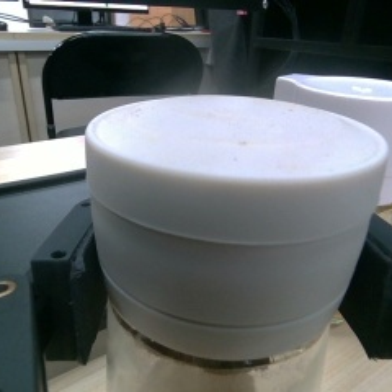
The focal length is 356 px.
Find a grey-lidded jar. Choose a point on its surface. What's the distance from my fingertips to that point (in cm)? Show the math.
Where the fingertips would meet: at (213, 217), depth ≈ 11.2 cm
Grey-lidded jar: at (227, 237), depth ≈ 5.5 cm
Ahead = object depth − fingertip depth = 5.5 − 11.2 = -5.7 cm
Right of the fingertips ≈ -0.3 cm
Down from the fingertips ≈ 0.0 cm
Total distance = √(ahead² + right² + down²) = √((-5.7)² + (-0.3)² + 0.0²) = 5.7 cm
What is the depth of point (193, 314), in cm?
6.2
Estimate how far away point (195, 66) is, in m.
1.082
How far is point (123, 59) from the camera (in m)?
0.968
